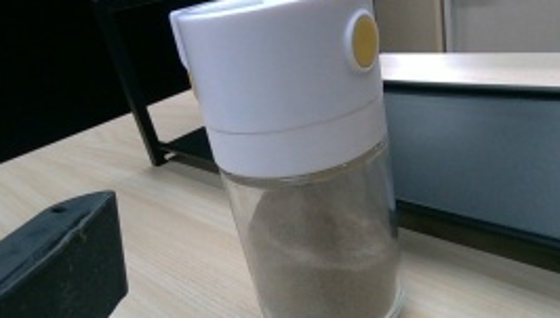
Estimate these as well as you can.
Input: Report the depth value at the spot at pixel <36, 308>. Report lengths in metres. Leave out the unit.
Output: 0.067
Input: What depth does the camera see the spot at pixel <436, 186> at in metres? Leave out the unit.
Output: 0.273
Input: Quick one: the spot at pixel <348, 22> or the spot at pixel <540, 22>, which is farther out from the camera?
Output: spot at pixel <540, 22>
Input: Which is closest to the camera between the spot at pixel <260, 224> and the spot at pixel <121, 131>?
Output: spot at pixel <260, 224>
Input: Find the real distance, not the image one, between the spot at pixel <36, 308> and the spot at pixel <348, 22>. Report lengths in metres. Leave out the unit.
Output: 0.103
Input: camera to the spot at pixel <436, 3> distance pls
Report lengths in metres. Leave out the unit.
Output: 1.576
